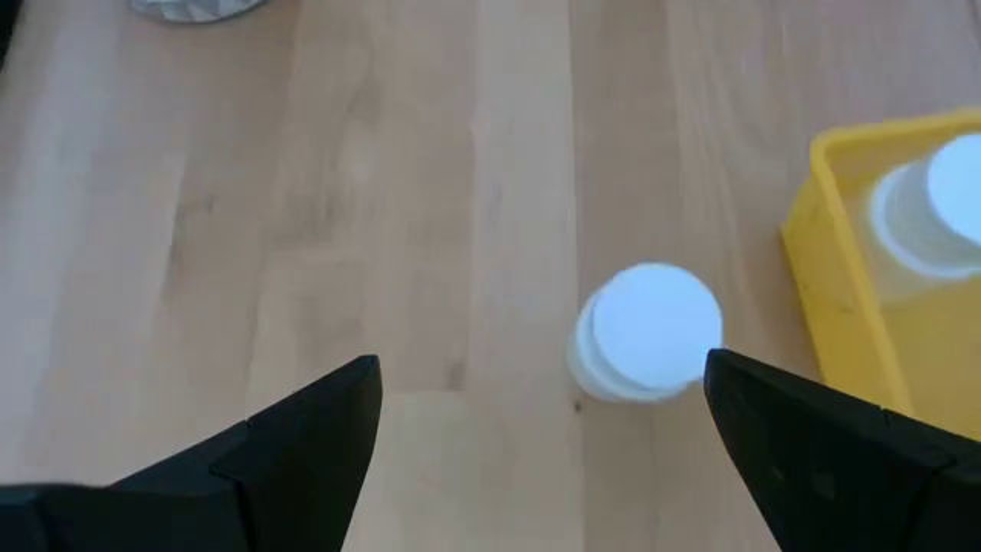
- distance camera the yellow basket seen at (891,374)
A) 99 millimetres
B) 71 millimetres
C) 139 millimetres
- C
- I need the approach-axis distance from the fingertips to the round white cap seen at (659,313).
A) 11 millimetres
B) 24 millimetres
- B
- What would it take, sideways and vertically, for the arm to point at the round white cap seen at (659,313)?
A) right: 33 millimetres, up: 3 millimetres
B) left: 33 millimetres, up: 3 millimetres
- A
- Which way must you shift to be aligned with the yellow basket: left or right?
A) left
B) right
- B
